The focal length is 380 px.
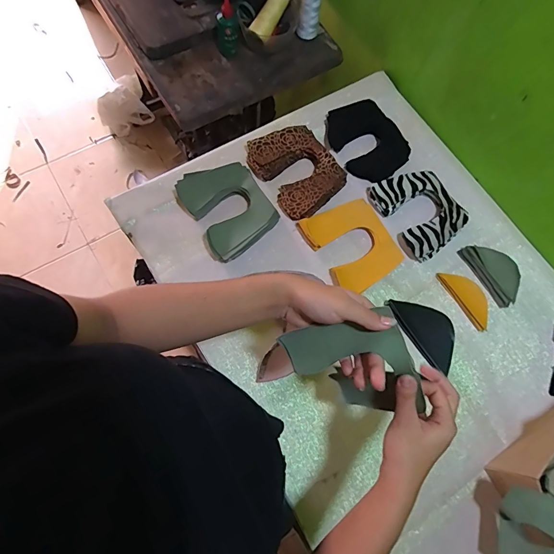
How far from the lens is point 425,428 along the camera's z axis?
0.365 m

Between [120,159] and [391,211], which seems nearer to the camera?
[391,211]

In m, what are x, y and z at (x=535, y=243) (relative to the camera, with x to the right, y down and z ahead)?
(0.454, -0.059, 0.660)

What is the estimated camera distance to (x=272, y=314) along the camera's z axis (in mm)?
391

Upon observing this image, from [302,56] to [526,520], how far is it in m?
0.881

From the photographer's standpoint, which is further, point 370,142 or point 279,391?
point 370,142

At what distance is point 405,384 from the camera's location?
0.370 m

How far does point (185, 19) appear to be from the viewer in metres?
0.798

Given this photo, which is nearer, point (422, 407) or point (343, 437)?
point (422, 407)

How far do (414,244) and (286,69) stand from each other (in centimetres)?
46.3

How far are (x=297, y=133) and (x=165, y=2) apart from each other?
0.432 meters

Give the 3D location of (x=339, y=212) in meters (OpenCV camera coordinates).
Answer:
(0.111, -0.113, 0.665)

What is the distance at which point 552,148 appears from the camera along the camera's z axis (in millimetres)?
578

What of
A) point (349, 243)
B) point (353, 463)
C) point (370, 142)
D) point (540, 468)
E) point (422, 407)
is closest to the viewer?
point (422, 407)

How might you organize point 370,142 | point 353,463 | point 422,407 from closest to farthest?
point 422,407, point 353,463, point 370,142

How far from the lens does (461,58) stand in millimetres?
640

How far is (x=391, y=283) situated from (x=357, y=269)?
6.5 centimetres

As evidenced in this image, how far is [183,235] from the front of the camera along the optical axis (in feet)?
2.115

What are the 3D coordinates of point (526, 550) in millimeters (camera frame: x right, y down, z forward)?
(305, 335, 461)

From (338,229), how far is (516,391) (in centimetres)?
38.6

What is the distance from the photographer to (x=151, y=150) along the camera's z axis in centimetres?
157.3

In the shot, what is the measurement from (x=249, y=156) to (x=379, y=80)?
33.3cm

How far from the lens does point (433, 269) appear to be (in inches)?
25.78
